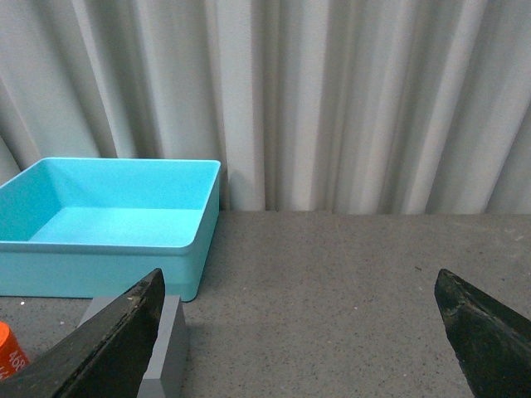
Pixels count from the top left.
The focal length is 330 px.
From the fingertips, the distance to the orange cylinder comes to 34.1 centimetres.
